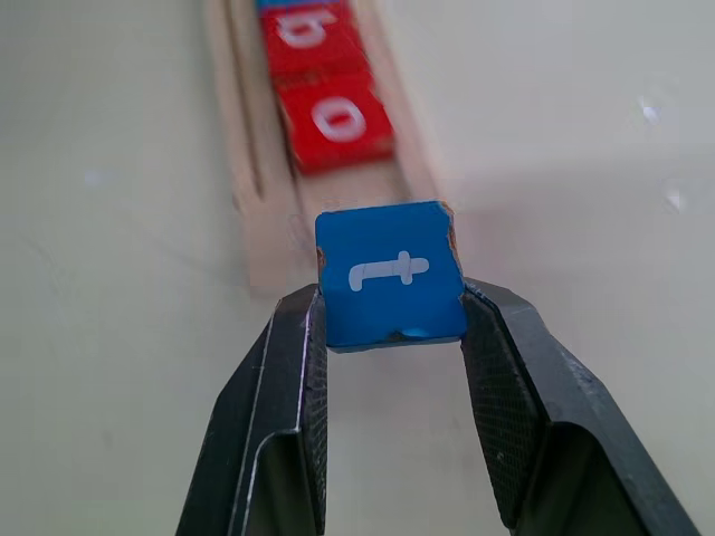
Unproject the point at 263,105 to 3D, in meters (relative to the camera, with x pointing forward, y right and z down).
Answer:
(0.144, -0.029, -0.053)

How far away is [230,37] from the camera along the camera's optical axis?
0.504 ft

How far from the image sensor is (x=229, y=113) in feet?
0.471

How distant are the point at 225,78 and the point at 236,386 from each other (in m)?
0.119

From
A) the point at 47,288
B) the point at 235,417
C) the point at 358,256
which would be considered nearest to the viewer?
the point at 235,417

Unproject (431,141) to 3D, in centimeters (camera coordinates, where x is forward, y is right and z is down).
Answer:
(14.9, 2.7, -4.3)

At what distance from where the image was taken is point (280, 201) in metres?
0.133

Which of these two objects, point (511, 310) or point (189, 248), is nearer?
point (511, 310)

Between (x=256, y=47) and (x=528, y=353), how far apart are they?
0.137 m

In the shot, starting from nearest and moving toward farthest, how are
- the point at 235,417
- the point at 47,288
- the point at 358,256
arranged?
the point at 235,417 < the point at 358,256 < the point at 47,288

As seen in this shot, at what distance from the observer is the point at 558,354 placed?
0.067 metres

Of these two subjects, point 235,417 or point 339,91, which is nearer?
point 235,417

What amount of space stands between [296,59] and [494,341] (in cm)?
11.3

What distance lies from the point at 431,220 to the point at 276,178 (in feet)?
0.185

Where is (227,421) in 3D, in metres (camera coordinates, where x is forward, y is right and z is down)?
(0.061, -0.017, 0.022)

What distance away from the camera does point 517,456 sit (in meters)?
0.064

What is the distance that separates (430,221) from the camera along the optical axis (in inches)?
4.01

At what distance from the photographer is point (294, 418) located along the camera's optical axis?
0.060 meters

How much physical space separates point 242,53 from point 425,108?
0.216 feet

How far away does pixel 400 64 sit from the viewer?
0.159m

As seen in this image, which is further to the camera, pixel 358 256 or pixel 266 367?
pixel 358 256

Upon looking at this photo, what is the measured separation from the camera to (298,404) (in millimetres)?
62
